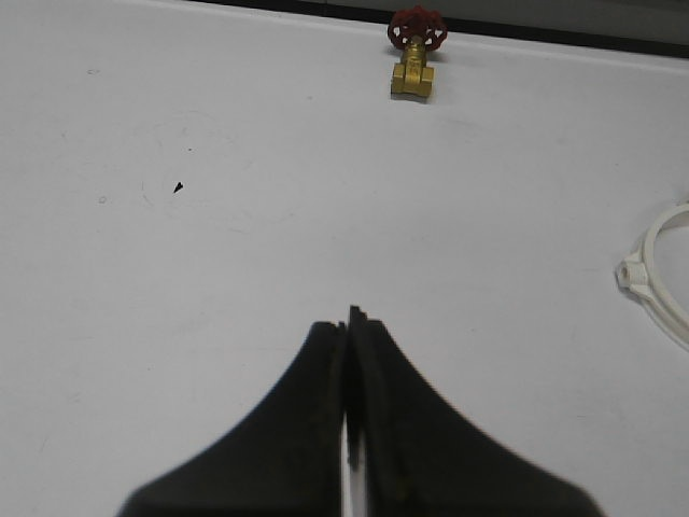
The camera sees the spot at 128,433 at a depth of 28.3cm.
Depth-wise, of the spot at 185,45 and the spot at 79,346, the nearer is the spot at 79,346.
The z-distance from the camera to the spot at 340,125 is 42.4cm.
